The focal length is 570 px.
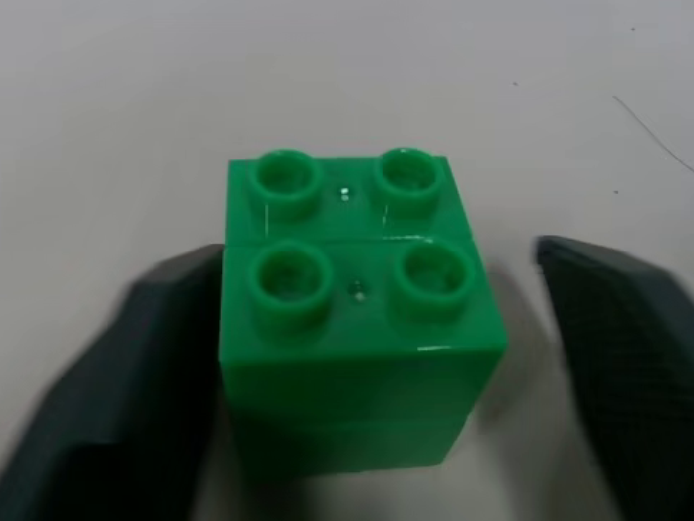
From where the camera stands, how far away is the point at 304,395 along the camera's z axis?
7.5cm

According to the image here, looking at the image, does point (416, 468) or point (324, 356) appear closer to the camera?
point (324, 356)

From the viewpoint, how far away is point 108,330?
7.1 cm

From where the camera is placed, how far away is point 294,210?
0.259 ft

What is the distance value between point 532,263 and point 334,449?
0.191ft

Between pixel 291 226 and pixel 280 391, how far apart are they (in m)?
0.023

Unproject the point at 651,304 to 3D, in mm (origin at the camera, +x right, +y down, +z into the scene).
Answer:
(38, 6, 72)

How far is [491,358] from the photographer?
0.073m

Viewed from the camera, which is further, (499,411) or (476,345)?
(499,411)

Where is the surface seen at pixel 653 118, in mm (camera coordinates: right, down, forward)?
(84, -39, 153)

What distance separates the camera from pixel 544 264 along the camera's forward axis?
98 millimetres

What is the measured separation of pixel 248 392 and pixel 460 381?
1.10 inches

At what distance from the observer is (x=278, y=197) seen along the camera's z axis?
0.078 m

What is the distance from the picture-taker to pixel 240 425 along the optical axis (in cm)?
7.8

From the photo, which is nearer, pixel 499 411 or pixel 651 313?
pixel 651 313

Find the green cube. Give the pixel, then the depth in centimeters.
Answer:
(359, 300), 7.3 centimeters

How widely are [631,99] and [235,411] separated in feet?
0.461

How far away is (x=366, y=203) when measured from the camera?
8.3 centimetres
